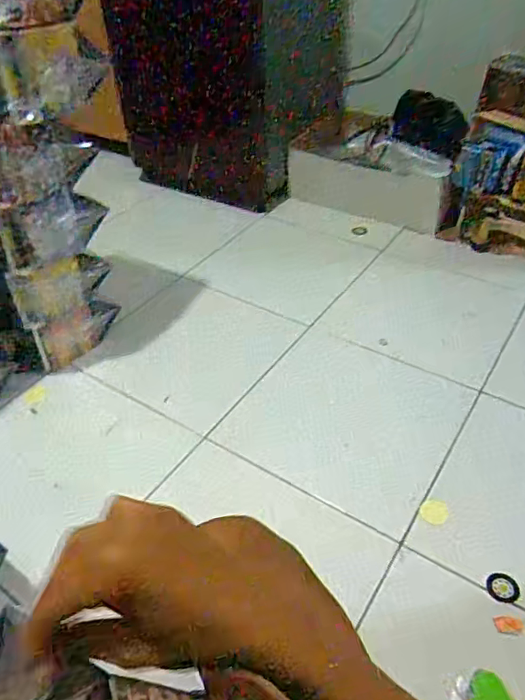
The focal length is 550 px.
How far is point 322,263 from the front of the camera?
1578mm

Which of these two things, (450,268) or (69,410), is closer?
(69,410)

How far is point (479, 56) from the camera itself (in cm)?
146.9

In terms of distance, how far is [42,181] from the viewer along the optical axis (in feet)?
3.02

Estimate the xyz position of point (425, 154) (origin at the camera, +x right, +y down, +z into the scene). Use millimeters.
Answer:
(482, -578, 1626)

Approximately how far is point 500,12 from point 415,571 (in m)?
1.39

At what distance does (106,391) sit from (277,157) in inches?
36.12

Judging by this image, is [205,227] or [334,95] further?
[334,95]

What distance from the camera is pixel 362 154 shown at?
173.7cm

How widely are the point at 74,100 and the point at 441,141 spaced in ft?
3.55

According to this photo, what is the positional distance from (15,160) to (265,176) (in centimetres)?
83.7

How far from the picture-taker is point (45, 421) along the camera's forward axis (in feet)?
3.46

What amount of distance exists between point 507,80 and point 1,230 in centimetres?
124.7

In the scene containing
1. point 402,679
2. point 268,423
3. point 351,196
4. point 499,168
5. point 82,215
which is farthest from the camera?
point 351,196

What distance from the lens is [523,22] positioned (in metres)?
1.37

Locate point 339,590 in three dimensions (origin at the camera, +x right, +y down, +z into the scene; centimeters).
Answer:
(13.1, 40.7, 93.1)

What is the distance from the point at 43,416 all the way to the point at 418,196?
1176 mm

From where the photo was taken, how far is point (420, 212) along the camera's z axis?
1591mm

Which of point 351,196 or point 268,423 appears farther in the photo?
point 351,196

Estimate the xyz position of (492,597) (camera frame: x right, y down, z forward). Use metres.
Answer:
(0.329, 0.354, 0.786)

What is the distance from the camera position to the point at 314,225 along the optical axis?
1565mm

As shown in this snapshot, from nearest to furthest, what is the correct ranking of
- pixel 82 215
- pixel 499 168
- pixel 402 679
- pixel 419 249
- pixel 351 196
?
pixel 402 679 < pixel 82 215 < pixel 499 168 < pixel 419 249 < pixel 351 196

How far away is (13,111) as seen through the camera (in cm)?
84.9
